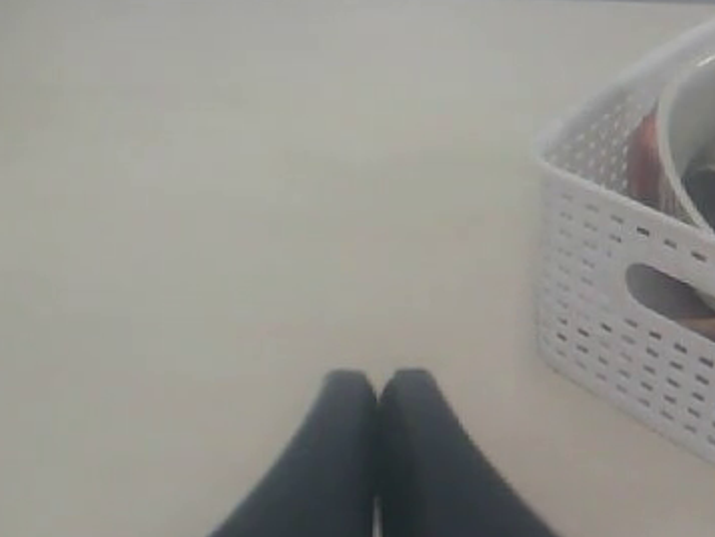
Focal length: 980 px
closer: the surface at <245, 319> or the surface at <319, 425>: The surface at <319, 425>
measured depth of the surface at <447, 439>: 98 millimetres
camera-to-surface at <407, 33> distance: 677 millimetres
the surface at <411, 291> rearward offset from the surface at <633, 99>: 66 millimetres
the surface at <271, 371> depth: 402 millimetres
